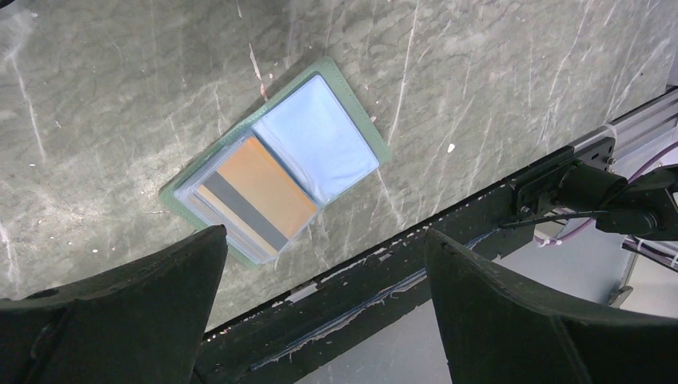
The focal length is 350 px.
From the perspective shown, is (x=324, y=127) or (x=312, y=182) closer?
(x=324, y=127)

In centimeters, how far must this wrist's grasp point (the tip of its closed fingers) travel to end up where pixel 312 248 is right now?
18.3

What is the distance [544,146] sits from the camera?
17.17 inches

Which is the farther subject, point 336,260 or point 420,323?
point 420,323

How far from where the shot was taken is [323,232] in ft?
1.074

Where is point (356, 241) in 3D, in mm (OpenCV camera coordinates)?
(18, 48, 350)

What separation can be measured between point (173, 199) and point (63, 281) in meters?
0.093

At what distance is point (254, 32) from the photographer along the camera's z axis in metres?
0.232

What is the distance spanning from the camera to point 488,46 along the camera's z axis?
0.330 m

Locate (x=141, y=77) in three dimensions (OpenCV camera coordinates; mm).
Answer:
(-122, -72, 212)

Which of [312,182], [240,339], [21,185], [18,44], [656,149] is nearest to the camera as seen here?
[18,44]

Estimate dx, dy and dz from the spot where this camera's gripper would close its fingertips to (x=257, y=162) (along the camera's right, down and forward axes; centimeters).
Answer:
(-5.3, -4.1, 10.2)

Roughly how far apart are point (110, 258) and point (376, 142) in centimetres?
21.9

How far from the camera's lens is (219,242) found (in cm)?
14.2

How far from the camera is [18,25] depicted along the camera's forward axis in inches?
7.06

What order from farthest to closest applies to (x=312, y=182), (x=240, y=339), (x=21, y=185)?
1. (x=240, y=339)
2. (x=312, y=182)
3. (x=21, y=185)

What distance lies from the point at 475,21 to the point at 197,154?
0.266 meters

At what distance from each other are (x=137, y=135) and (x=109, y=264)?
0.099 meters

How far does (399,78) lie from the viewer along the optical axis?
298 millimetres

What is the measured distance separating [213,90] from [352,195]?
0.152 metres

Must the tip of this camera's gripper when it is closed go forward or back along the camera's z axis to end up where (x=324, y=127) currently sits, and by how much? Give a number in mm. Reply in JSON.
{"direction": "forward", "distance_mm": 114}

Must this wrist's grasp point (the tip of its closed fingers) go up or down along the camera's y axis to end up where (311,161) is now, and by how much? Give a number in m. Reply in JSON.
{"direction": "up", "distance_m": 0.043}

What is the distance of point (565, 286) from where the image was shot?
640 mm

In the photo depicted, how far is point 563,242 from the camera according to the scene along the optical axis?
56.2 centimetres

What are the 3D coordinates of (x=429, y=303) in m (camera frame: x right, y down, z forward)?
(0.119, 0.142, 0.448)

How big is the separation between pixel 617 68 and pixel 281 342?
534 millimetres

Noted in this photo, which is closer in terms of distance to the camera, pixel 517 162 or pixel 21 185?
pixel 21 185
